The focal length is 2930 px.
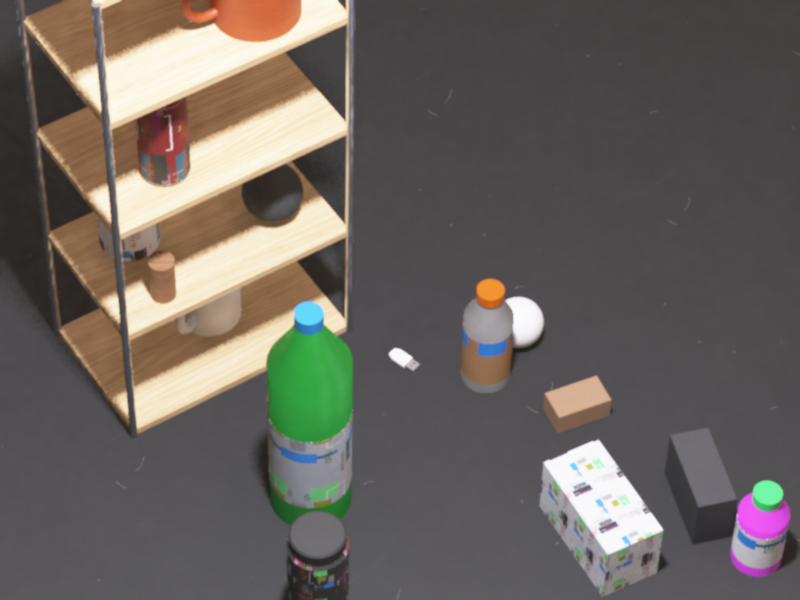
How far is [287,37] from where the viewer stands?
9.521 ft

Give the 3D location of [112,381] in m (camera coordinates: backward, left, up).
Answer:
(-3.241, 0.318, -0.090)

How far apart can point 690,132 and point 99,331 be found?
75.8 centimetres

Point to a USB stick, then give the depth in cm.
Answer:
[404, 360], 326.9 cm

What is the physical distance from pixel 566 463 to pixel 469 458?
0.14 metres

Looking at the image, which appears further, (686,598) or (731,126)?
(731,126)

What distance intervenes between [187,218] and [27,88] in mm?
277

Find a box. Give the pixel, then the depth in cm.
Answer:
(700, 486), 308.7 cm

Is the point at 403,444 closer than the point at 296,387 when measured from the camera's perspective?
No

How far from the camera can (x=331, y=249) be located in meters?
3.38

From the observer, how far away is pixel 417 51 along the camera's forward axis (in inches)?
141.21

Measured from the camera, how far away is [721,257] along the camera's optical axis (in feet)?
11.10

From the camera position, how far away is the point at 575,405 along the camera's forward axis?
126.12 inches

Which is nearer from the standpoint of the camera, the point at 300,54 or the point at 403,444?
the point at 403,444

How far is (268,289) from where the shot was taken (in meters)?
3.33

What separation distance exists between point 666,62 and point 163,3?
0.86 m

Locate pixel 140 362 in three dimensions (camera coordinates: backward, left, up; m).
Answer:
(-3.258, 0.289, -0.070)

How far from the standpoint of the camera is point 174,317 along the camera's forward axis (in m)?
3.10

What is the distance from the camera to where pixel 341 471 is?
3.07m
